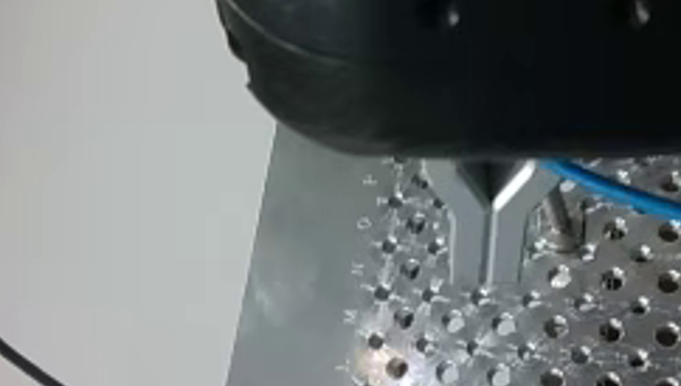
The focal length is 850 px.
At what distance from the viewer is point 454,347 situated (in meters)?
0.327

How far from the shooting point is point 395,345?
13.23 inches

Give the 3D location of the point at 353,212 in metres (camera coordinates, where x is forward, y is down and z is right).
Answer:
(0.364, 0.008, 0.005)

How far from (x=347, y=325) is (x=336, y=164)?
0.073 m

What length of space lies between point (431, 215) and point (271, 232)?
7.2 centimetres

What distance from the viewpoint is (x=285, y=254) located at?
1.206 ft

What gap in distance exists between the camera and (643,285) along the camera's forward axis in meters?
0.310

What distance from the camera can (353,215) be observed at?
0.363 m

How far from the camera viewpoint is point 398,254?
0.350 metres

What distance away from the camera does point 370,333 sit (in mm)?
341

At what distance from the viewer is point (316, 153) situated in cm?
38.2

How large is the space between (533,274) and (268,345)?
4.42 inches

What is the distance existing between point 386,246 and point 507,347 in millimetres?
66

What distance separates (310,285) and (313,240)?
0.065 ft

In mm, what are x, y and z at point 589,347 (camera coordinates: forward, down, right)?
(309, 57, 92)

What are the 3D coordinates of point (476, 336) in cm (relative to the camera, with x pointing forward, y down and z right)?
(32.6, 5.5, 5.3)

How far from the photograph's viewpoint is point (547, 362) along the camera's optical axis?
1.025 ft
